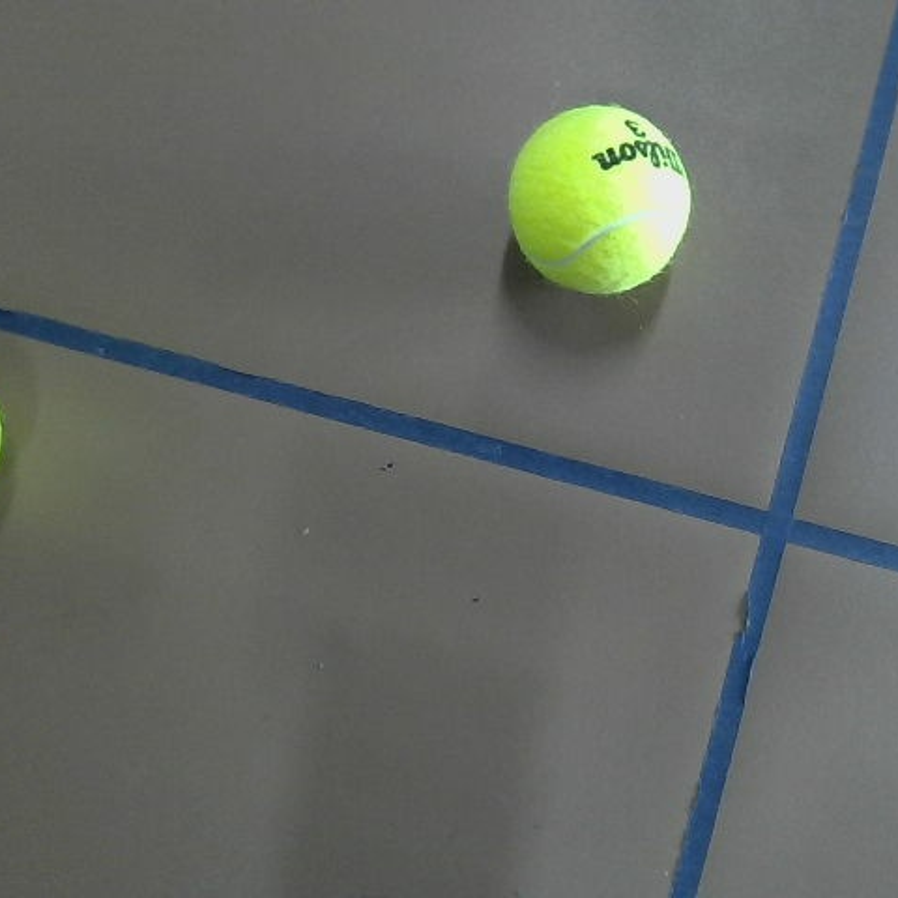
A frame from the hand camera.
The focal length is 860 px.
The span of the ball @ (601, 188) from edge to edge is 2.6 inches.
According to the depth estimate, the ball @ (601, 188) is 11.7 inches from the camera.
